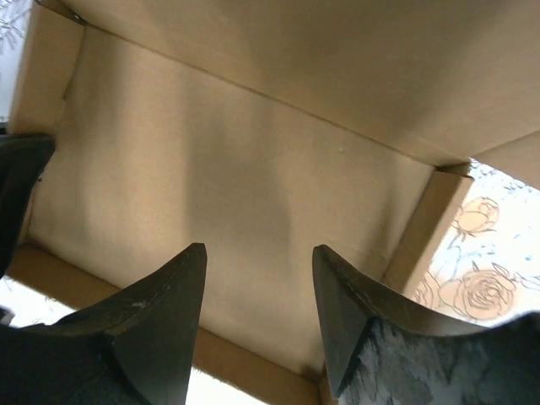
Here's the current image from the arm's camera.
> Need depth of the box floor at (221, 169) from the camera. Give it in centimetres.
Around 18.9cm.
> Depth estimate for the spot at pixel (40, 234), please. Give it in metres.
Around 0.210m.
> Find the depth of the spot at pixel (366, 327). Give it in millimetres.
Around 74mm.
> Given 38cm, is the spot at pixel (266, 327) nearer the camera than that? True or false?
True.
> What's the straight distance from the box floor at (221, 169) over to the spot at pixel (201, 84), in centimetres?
Around 4.4cm.
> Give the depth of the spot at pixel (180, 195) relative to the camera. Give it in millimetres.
Around 194mm.
